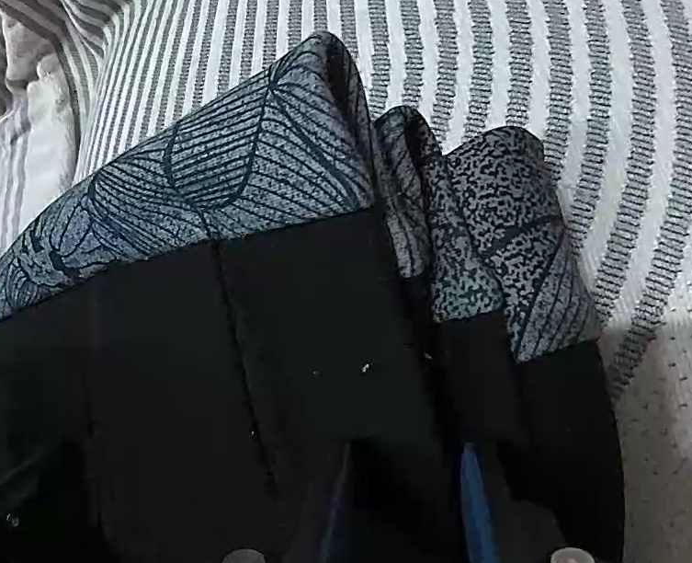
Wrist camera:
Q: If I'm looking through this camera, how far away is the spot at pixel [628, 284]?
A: About 14.4 centimeters
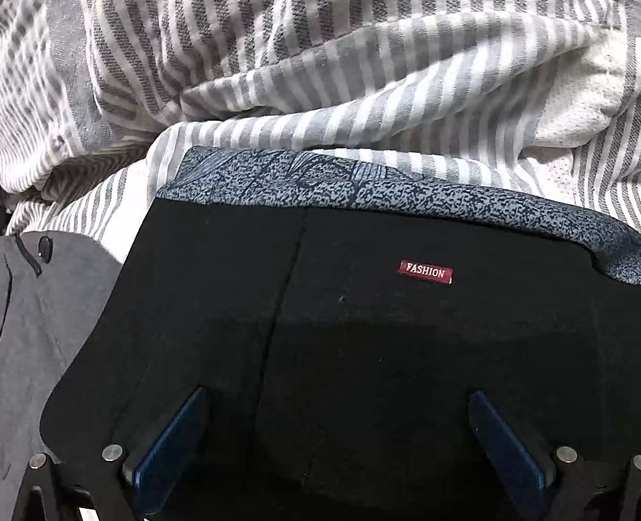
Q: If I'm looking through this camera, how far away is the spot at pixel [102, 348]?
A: About 12.8 centimeters
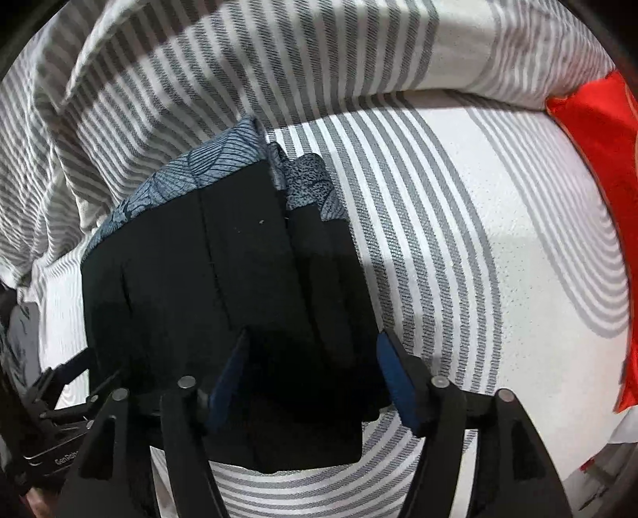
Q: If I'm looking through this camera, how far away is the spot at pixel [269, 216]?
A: About 11.8 centimeters
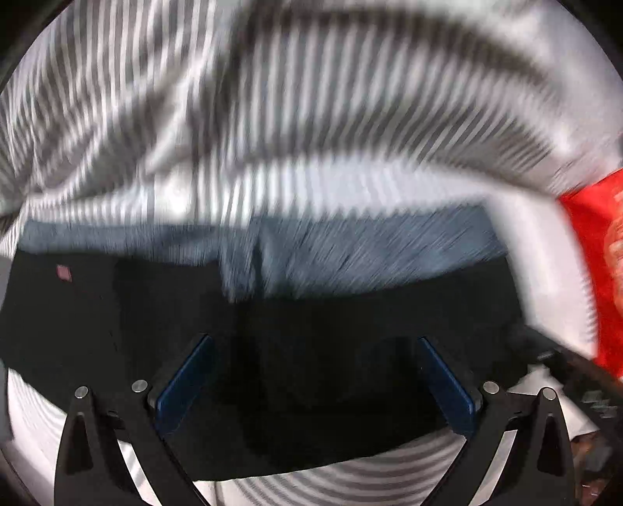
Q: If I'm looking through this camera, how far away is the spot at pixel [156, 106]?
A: About 15.3 centimeters
